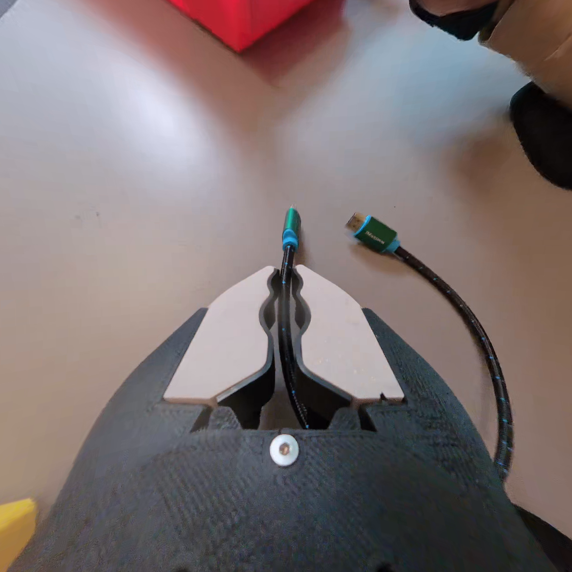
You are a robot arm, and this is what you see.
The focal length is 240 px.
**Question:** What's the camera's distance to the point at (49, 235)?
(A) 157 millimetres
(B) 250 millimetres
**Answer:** A

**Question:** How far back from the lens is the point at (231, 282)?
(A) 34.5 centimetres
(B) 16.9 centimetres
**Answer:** B

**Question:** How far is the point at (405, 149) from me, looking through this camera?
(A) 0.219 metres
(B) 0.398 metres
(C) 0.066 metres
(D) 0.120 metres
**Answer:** A

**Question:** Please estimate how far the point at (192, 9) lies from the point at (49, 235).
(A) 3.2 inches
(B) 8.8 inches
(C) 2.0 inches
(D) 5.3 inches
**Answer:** B

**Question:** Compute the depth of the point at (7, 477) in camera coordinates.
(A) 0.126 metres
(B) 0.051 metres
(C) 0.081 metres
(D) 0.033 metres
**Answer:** A

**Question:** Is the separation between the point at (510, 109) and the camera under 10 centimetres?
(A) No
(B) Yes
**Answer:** A

